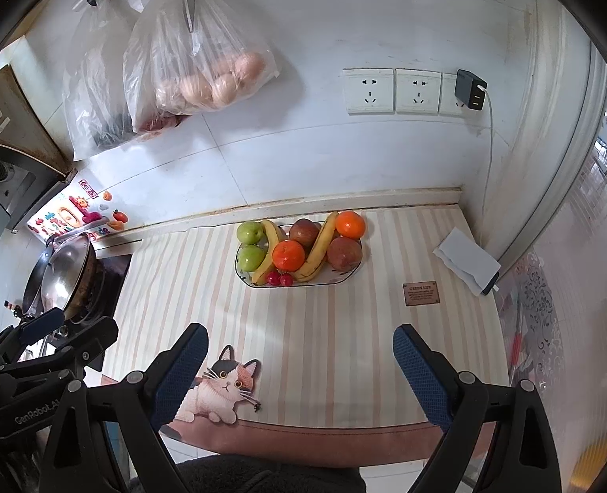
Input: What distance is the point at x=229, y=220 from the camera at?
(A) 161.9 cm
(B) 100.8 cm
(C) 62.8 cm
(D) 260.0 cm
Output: (C)
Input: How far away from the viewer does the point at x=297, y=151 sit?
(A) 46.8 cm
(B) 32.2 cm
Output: (A)
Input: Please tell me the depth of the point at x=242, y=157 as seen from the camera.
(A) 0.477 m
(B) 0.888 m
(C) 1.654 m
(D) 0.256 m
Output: (A)
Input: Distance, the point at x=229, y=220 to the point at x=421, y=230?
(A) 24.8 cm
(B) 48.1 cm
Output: (B)
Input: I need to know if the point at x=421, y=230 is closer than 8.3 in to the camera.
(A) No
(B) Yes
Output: (A)
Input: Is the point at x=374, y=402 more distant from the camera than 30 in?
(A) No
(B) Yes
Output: (A)
